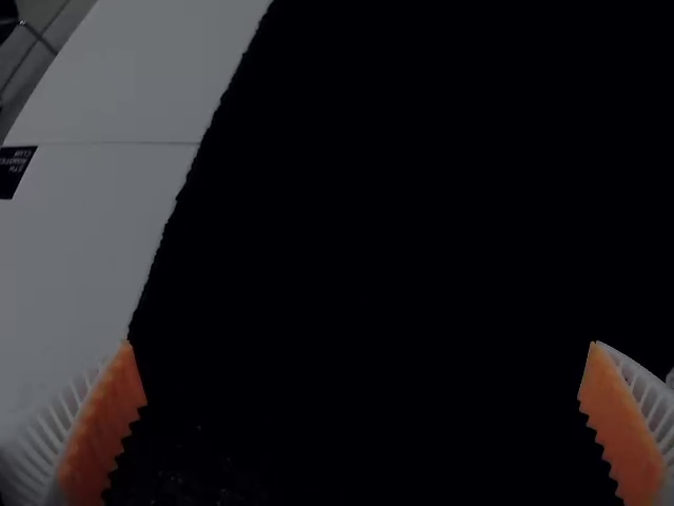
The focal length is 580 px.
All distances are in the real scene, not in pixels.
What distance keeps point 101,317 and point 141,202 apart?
0.247 feet

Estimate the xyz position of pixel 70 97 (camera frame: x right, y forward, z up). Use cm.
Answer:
(-23.2, 37.9, 12.9)

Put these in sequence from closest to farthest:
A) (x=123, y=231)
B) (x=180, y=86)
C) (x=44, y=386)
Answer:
(x=44, y=386) < (x=123, y=231) < (x=180, y=86)

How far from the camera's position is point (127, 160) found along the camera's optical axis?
33.7 cm

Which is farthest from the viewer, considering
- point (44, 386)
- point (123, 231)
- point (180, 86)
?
point (180, 86)

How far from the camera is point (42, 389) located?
0.262m

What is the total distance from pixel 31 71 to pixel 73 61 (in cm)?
161.0

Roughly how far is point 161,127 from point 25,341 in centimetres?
16.4

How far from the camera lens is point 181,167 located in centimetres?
32.9

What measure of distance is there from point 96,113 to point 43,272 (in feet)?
0.429

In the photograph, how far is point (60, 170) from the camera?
1.118 feet

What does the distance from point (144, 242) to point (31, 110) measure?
0.669 ft

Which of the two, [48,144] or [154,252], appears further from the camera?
[48,144]

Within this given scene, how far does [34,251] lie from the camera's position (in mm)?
309

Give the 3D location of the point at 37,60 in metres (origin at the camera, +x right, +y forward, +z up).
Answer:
(-1.191, 1.635, 0.731)

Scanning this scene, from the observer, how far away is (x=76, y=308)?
0.941 feet

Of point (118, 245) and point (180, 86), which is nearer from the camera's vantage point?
point (118, 245)

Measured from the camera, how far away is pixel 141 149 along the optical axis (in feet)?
1.116

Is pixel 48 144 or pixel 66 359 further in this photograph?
pixel 48 144

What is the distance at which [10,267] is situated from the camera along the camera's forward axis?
0.306 metres

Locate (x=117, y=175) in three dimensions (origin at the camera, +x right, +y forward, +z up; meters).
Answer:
(-0.158, 0.332, 0.055)

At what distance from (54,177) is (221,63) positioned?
14.3 centimetres

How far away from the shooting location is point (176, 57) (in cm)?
38.4
